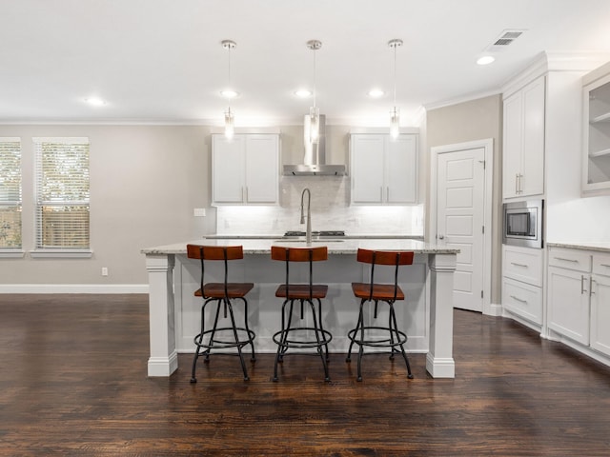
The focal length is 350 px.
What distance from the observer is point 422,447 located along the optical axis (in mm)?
1736

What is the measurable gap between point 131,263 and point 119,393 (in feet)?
11.8

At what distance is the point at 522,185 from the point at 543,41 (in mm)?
1394

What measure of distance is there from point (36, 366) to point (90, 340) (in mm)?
594

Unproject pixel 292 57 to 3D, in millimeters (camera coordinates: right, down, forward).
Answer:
(-127, -1690, 3414)

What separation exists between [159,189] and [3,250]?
259 centimetres

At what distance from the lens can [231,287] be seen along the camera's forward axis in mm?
2648

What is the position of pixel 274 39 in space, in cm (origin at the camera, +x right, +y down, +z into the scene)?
(-27, -168, 306)

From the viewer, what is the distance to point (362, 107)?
195 inches

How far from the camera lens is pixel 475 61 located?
11.5 feet

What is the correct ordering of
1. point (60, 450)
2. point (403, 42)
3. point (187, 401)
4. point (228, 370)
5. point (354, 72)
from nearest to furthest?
point (60, 450)
point (187, 401)
point (228, 370)
point (403, 42)
point (354, 72)

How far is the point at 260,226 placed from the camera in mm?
5574

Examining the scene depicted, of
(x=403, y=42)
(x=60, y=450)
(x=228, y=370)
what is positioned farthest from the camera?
(x=403, y=42)

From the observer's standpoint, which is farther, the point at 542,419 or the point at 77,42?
the point at 77,42

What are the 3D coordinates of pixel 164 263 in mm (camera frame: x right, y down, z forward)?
(-1042, 258, 2562)

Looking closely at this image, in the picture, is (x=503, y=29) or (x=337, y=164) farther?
(x=337, y=164)

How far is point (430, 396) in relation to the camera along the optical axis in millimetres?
2234

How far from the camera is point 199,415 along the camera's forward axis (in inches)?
79.4

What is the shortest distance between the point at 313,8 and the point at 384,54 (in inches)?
41.2

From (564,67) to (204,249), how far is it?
3.79m

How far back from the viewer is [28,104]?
15.6 feet

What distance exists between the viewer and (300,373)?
2574 mm

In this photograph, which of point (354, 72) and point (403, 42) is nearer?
point (403, 42)
